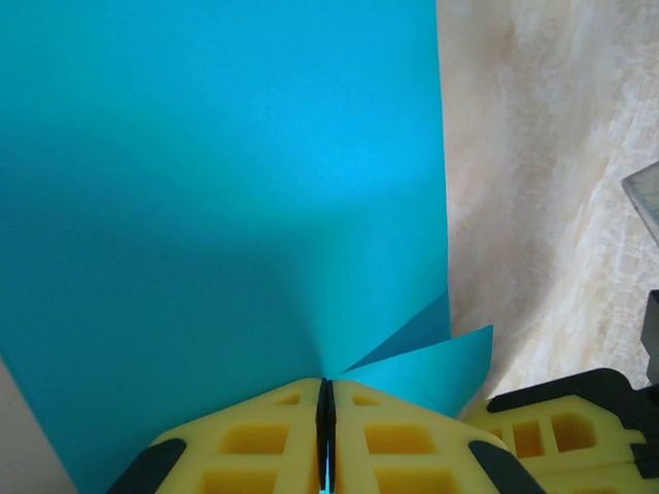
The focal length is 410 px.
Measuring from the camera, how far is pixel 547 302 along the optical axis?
18.3cm

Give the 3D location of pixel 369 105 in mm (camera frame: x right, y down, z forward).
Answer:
(10, -32, 90)

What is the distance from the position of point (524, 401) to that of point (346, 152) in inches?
3.66

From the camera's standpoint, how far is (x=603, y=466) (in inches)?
3.84

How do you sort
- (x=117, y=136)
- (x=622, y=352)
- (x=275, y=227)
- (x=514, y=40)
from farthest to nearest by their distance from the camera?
(x=622, y=352) → (x=514, y=40) → (x=275, y=227) → (x=117, y=136)

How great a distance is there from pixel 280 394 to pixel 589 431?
0.283ft

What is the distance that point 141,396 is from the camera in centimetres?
6.7

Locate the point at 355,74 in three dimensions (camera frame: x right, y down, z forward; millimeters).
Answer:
(7, -37, 86)

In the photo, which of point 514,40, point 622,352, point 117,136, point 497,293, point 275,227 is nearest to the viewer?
point 117,136

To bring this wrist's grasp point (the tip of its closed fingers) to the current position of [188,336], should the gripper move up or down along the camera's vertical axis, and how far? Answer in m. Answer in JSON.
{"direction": "up", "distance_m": 0.019}

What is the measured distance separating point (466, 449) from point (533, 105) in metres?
0.12

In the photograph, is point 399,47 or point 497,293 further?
point 497,293

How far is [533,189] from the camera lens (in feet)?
0.50

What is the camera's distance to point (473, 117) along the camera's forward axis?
117 millimetres

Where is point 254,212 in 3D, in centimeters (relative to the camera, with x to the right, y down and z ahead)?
(-1.3, -0.7, 7.5)

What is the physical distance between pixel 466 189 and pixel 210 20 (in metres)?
0.09

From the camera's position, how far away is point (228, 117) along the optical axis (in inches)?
2.69

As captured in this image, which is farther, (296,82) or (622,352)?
(622,352)

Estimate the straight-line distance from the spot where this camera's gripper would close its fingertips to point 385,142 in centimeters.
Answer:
6.1

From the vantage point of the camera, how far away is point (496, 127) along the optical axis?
12.7 cm

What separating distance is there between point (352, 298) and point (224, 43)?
6.0cm

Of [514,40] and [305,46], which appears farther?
[514,40]

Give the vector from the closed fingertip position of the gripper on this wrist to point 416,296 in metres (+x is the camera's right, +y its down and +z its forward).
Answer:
(0.026, -0.021, 0.021)

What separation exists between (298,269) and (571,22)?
0.15 metres

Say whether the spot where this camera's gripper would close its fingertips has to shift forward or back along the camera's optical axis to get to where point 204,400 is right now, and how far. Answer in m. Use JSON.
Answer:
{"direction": "back", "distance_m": 0.019}

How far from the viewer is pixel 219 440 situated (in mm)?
64

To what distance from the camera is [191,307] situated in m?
0.07
